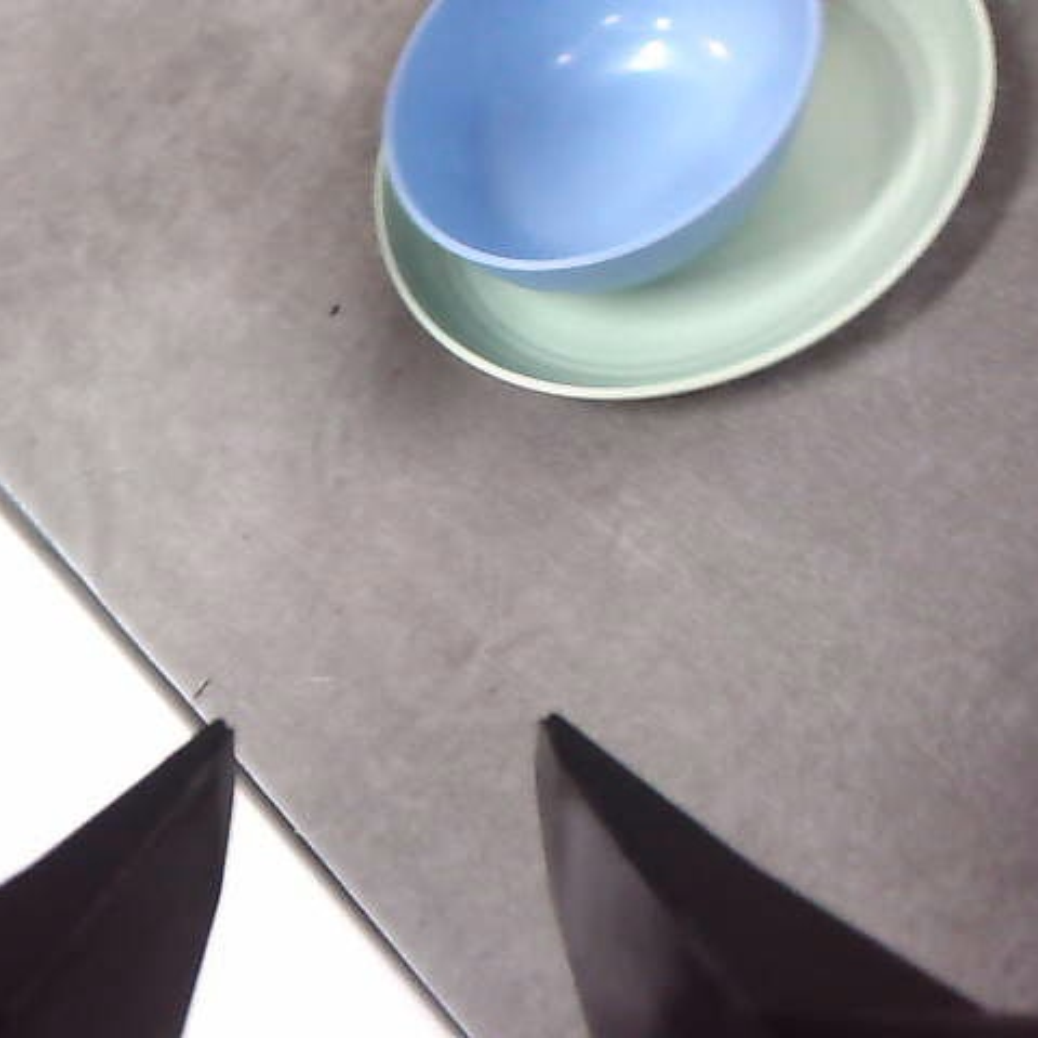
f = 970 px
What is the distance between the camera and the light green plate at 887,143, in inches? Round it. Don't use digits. twelve inches
